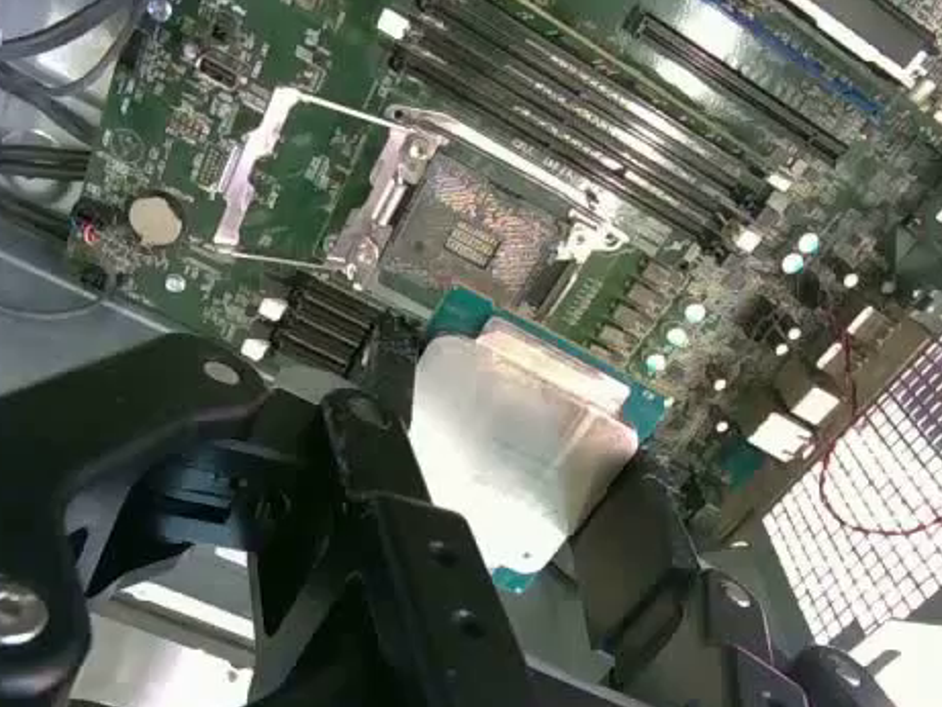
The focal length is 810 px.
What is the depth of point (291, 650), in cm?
9.6
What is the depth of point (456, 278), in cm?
32.6
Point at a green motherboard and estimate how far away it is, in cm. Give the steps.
Pixel: (661, 168)
Endpoints: (74, 220), (900, 220)
Span in the image = 900 − 74 = 826 px
Real span ≈ 31.5 cm
Distance from the camera = focal length × real span ÷ span in the image = 810 × 31.5 ÷ 826 = 30.9 cm
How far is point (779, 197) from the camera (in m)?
0.301
